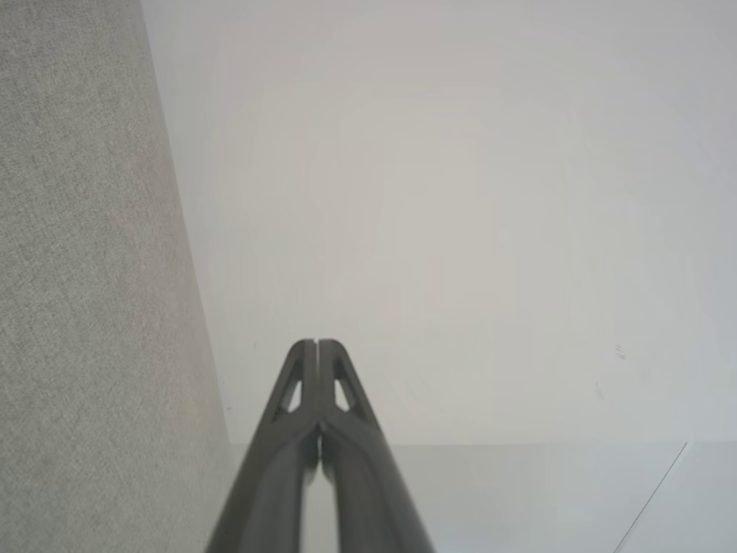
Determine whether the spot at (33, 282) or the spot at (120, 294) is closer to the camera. spot at (33, 282)
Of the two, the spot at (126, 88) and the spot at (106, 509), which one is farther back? spot at (126, 88)
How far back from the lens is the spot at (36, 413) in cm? 18.0
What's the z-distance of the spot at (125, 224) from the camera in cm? 26.2
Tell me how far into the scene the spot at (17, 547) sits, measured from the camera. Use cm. 17.0
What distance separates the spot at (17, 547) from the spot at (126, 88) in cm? 26.0
